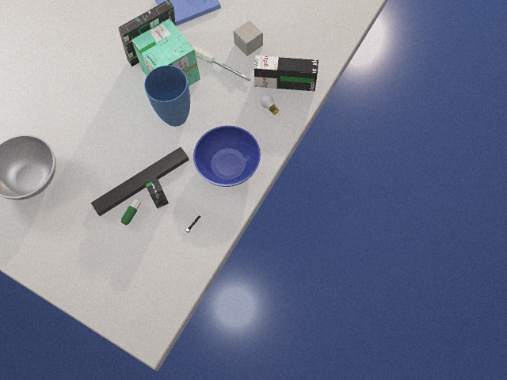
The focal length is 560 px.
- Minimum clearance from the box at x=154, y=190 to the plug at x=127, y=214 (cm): 2
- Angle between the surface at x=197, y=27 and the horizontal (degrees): 0
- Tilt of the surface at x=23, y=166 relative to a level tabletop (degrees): 4
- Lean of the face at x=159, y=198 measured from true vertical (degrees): 0
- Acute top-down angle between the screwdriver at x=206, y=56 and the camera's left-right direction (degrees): 33
